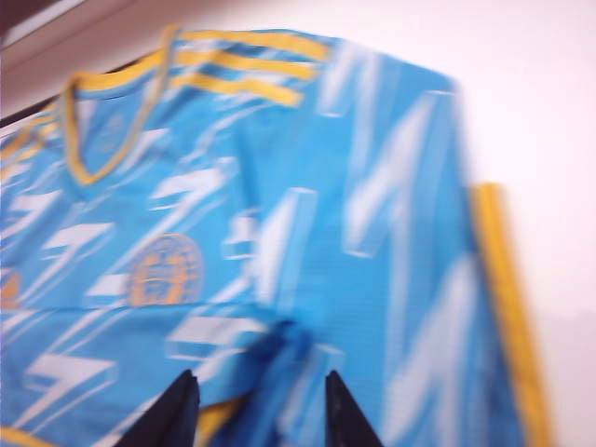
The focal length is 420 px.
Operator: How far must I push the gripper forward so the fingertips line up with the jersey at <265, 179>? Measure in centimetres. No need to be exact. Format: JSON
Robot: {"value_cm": 18}
